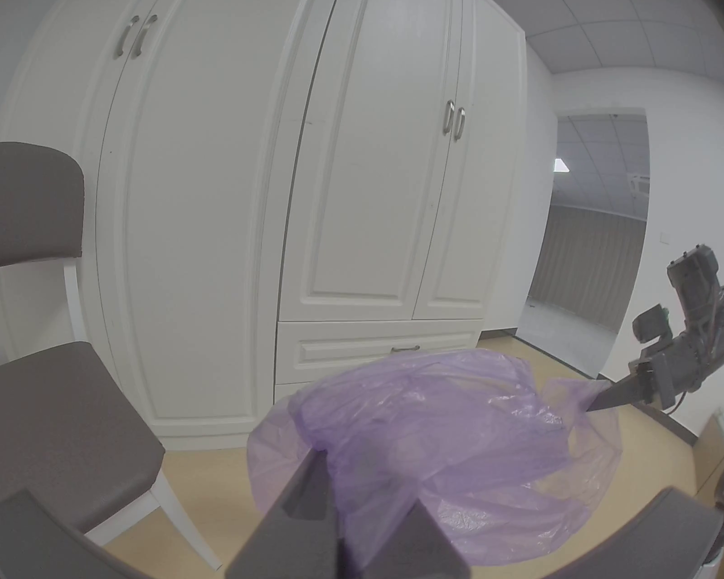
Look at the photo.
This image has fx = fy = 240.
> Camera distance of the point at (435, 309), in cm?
Approximately 74.5 centimeters.
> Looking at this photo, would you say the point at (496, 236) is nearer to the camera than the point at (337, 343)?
No.
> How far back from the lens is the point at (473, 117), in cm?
Approximately 60.0 centimeters.
